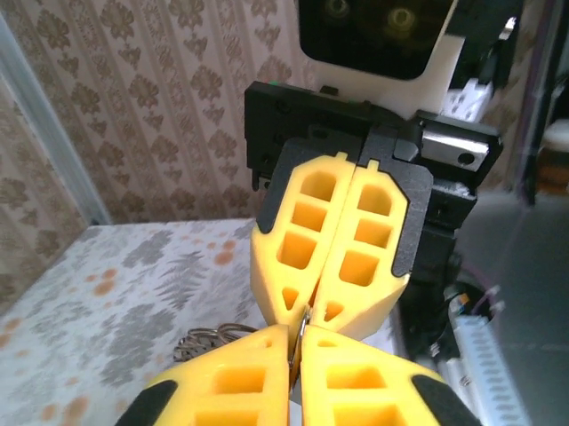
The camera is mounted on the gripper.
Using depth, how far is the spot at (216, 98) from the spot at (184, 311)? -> They're about 0.426 m apart.
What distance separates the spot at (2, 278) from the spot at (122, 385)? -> Close to 0.833 m.
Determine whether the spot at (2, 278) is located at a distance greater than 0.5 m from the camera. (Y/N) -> Y
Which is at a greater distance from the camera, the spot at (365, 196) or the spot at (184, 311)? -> The spot at (184, 311) is farther.
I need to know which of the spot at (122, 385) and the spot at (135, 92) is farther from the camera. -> It would be the spot at (135, 92).
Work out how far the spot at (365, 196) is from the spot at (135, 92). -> 0.745 m or so.
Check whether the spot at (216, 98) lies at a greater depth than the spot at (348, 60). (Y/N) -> Y
